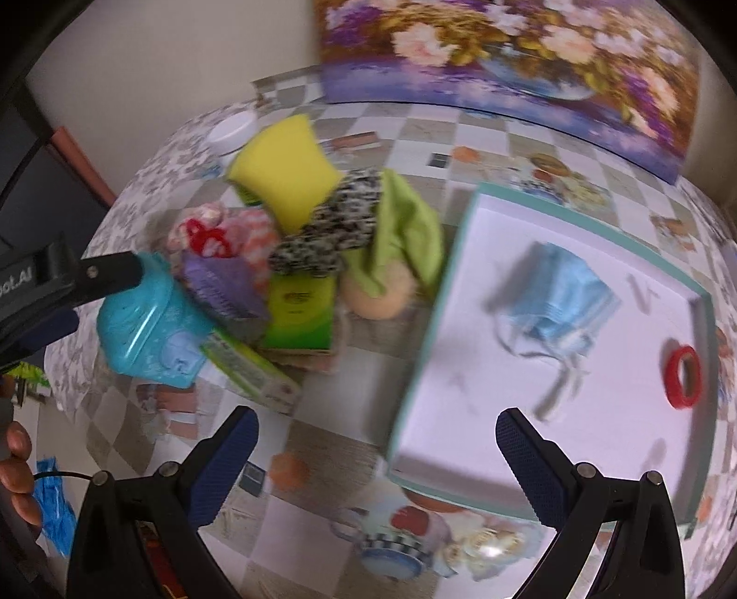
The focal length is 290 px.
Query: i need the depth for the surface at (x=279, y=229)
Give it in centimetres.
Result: 22.4 cm
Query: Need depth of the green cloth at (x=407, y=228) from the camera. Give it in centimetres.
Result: 20.2 cm
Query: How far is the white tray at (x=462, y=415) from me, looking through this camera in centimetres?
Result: 16.5 cm
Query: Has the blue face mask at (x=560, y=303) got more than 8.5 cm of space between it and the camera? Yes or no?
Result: yes
